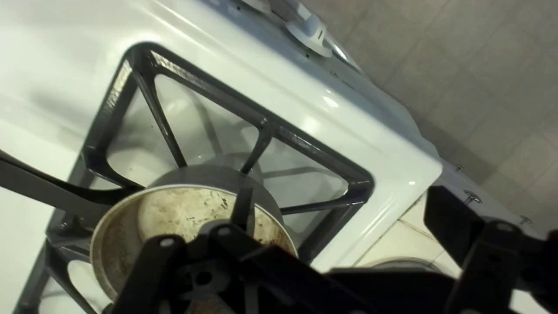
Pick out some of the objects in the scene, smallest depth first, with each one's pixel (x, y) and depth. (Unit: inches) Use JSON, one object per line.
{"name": "white gas stove", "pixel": [61, 59], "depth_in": 10.3}
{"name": "saucepan with black handle", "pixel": [182, 200], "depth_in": 11.3}
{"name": "black metal stove grate", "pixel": [67, 240], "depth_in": 12.4}
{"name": "white stove knob", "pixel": [312, 32], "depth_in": 12.5}

